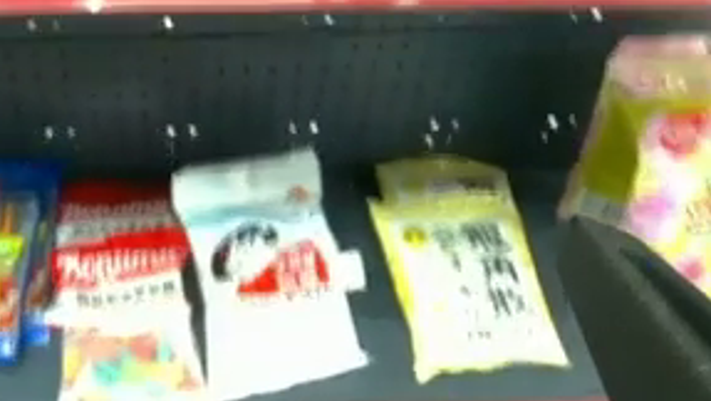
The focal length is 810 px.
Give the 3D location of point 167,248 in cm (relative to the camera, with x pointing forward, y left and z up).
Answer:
(68.6, 16.3, -4.1)

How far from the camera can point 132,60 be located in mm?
729

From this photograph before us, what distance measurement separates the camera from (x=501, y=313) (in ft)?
2.398

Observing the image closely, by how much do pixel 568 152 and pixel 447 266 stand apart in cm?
23.4

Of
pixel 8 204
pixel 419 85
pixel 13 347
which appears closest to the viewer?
pixel 13 347

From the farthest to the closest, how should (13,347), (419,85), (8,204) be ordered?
(419,85)
(8,204)
(13,347)

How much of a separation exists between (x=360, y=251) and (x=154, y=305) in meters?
0.213

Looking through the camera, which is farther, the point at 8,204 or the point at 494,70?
the point at 494,70

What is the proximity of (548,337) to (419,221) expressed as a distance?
15.3 centimetres

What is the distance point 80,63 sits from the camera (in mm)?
719

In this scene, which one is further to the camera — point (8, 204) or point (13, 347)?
point (8, 204)

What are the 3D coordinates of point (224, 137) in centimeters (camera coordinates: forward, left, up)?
(80.7, 13.2, 6.2)

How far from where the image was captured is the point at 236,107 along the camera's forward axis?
0.788 m

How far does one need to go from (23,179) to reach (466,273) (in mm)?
418

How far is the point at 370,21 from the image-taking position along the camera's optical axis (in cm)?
75.0

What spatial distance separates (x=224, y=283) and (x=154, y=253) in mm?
65

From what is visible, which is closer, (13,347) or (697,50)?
(13,347)

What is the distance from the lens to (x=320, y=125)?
82.3cm

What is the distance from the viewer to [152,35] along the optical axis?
0.717 m

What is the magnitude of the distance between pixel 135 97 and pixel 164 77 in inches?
1.40

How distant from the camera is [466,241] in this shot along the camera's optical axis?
77.7 cm

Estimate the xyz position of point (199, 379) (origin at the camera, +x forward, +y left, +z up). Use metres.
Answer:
(0.639, 0.126, -0.145)

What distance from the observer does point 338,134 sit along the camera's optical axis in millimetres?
834
